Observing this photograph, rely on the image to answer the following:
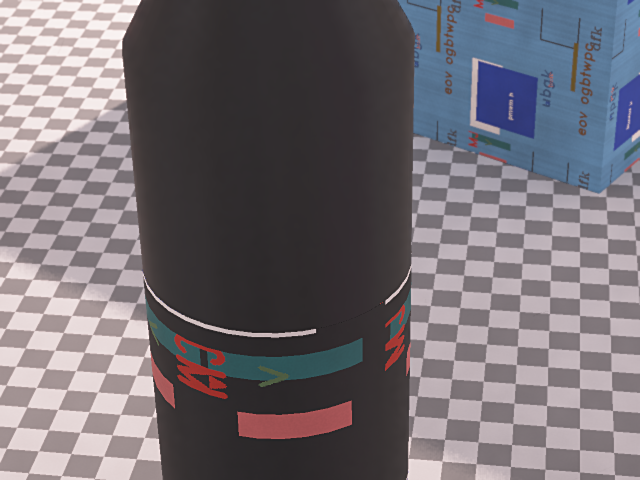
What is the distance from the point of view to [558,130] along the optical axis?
32.61 inches

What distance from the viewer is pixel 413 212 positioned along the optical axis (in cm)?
81.9

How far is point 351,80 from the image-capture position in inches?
16.73

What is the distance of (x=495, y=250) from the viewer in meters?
0.79

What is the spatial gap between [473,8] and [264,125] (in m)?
0.43

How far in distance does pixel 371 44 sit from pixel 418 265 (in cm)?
35.3

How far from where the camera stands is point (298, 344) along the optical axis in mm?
463

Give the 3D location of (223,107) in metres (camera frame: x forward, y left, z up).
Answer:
(0.421, 0.027, 0.037)

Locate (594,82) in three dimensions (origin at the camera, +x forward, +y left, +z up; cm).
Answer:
(80.0, -14.5, 8.3)

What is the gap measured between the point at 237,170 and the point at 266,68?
0.03 metres

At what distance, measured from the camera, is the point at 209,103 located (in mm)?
422

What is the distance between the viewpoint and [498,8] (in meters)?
0.82

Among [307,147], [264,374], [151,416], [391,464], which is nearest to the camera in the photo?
[307,147]

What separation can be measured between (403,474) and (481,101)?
0.37m

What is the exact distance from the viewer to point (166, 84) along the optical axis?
42.8cm

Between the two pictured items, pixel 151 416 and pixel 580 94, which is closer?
pixel 151 416

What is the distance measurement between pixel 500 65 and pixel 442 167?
68mm

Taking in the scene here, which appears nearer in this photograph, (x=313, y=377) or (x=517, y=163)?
(x=313, y=377)

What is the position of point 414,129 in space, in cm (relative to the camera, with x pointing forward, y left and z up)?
(89.2, -5.5, 6.5)

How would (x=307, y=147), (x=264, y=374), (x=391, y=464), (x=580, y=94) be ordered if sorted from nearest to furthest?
1. (x=307, y=147)
2. (x=264, y=374)
3. (x=391, y=464)
4. (x=580, y=94)

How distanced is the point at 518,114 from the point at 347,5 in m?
0.43

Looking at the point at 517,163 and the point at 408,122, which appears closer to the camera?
the point at 408,122

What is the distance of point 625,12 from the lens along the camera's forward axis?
0.78m
